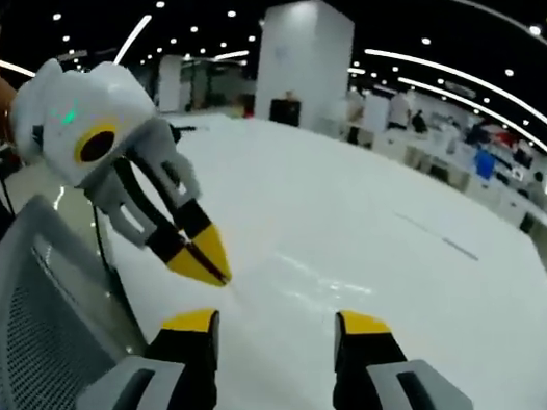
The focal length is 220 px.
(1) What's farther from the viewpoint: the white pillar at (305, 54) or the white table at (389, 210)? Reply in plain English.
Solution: Given the white pillar at (305, 54) and the white table at (389, 210), the farther one from the lens is the white pillar.
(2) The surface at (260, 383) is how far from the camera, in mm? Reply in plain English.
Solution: Looking through the camera, the surface at (260, 383) is about 165 millimetres away.
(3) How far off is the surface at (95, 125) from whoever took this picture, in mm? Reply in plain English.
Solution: From where the picture was taken, the surface at (95, 125) is about 78 millimetres away.
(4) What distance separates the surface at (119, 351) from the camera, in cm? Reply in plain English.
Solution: The surface at (119, 351) has a depth from the camera of 15.5 centimetres.
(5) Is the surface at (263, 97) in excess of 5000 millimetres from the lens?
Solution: No.
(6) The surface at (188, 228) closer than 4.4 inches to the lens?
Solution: No.
